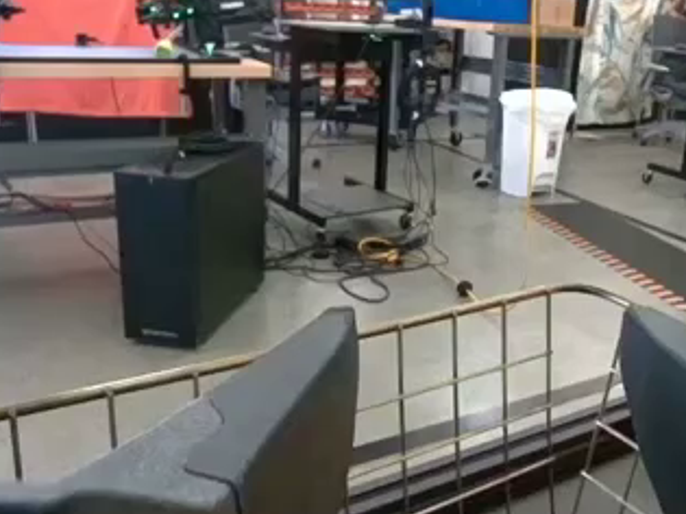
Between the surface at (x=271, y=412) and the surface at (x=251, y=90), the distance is 108.7 inches.
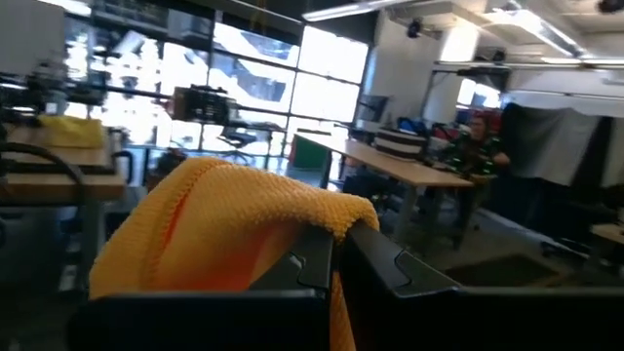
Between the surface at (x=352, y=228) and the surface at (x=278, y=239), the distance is 0.9 inches.
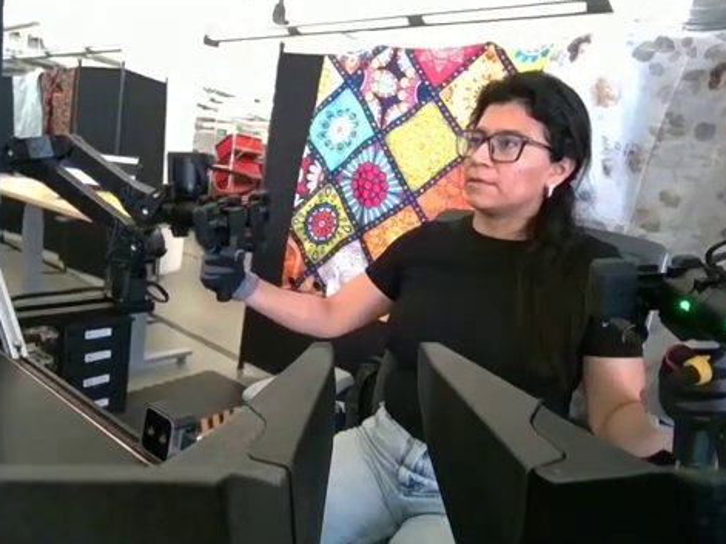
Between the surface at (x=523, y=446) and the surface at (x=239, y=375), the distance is 105.4 inches.
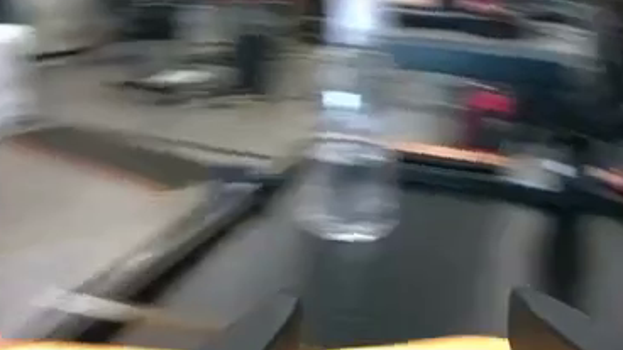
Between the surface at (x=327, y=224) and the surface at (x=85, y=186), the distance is 100.9 inches.
